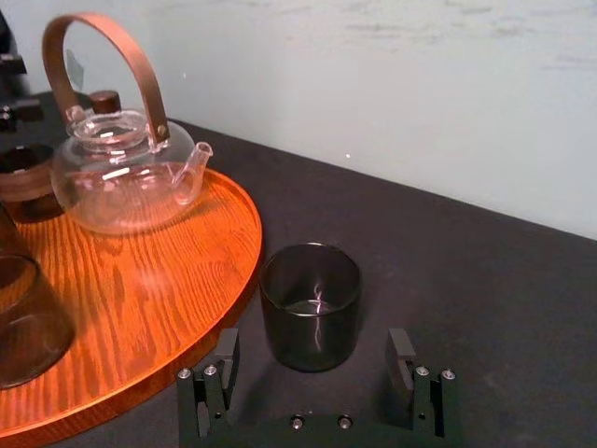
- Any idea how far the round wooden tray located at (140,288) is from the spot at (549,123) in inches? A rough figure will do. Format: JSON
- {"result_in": 15}
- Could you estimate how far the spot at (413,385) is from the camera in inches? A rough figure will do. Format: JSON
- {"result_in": 6}
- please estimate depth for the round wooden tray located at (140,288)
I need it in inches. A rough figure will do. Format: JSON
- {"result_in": 12}
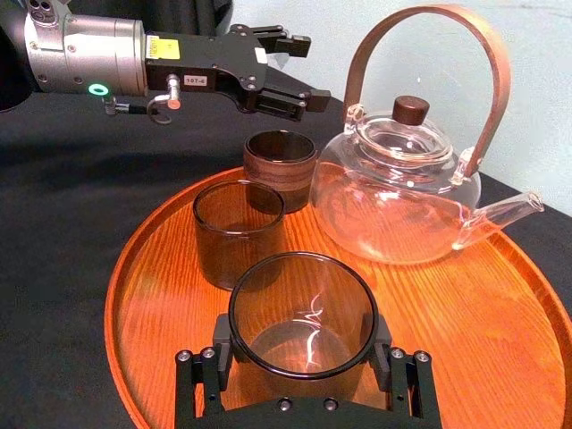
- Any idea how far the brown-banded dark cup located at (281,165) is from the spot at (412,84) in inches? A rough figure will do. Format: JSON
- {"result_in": 12}
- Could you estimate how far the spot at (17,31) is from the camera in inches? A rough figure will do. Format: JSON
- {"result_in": 9}
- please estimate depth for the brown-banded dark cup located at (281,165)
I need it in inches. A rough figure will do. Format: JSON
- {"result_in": 12}
